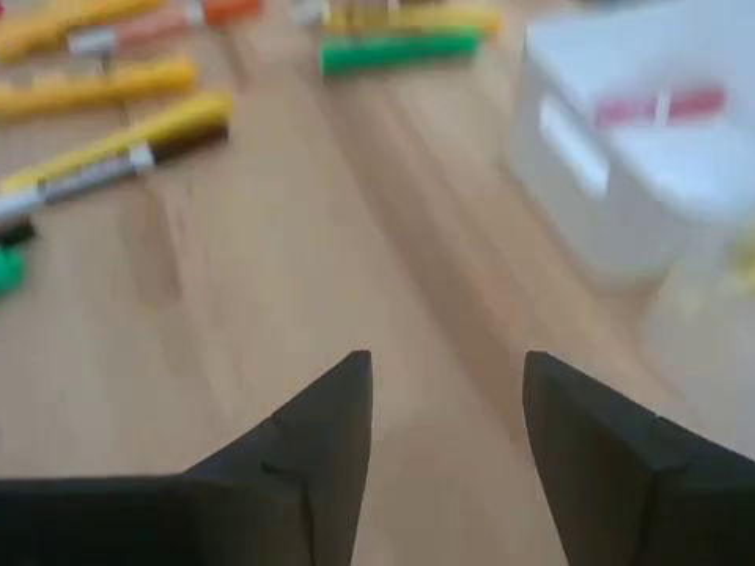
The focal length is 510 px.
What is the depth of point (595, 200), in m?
0.255
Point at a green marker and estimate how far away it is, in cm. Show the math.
Position in the image: (351, 54)
Edge pixels: (319, 58), (479, 44)
Apparent size = √((479 − 319)² + (58 − 44)²) = 161 px
Physical size ≈ 11.9 cm
Distance = focal length × physical size ÷ apparent size = 510 × 11.9 ÷ 161 = 37.7 cm
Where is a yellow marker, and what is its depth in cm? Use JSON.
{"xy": [57, 93], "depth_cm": 30.1}
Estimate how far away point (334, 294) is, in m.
0.267
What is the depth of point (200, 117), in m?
0.309
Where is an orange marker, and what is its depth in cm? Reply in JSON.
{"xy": [148, 24], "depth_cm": 35.7}
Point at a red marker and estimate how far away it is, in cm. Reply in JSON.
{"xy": [697, 102], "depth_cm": 36.3}
